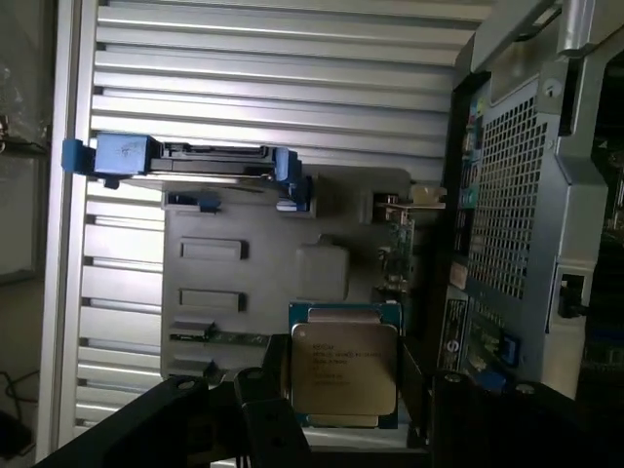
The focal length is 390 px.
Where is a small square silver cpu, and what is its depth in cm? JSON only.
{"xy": [343, 363], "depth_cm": 13.4}
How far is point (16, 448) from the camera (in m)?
1.236
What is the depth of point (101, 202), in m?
0.360
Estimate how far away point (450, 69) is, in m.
0.333
